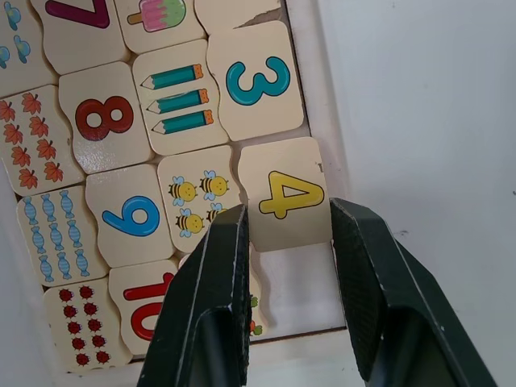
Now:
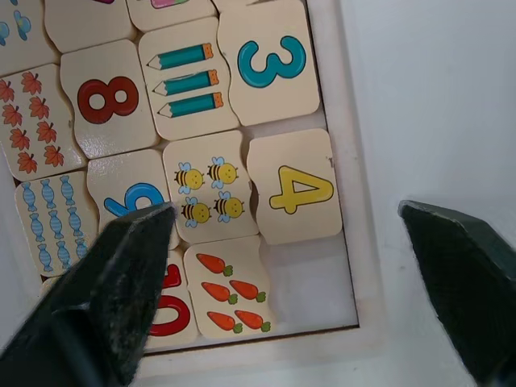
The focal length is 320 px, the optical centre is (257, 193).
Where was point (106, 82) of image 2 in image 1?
[103, 102]
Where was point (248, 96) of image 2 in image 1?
[237, 113]
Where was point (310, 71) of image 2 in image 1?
[294, 88]
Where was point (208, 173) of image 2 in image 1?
[200, 186]
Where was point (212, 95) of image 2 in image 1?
[203, 113]
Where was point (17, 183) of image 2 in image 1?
[18, 198]
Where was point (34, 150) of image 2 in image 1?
[34, 166]
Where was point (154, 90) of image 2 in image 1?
[148, 109]
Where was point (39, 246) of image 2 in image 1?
[40, 257]
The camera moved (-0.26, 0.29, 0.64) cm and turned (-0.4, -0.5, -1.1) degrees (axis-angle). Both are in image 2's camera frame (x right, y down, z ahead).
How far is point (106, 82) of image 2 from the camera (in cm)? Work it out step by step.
In image 1: (103, 102)
Lens distortion: small
Corrected for the turn = (103, 102) rotated by (0.4, 0.5, 1.1) degrees = (108, 97)
Parallax in y = 97 - 82 = 15 px
Pixels from centre = 97 - 193 = -96 px
Depth = (focal length * move down - pixels from centre * move ahead) / parallax = (320 * 0.29 - (-96) * 0.64) / 15 = (92.8 - (-61.44)) / 15 = 154.24 / 15 = 10.3 cm
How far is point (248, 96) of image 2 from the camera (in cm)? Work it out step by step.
In image 1: (237, 113)
Lens distortion: small
Corrected for the turn = (237, 113) rotated by (0.4, 0.5, 1.1) degrees = (241, 110)
Parallax in y = 110 - 96 = 14 px
Pixels from centre = 110 - 193 = -83 px
Depth = (focal length * move down - pixels from centre * move ahead) / parallax = (320 * 0.29 - (-83) * 0.64) / 14 = (92.8 - (-53.12)) / 14 = 145.92 / 14 = 10.4 cm
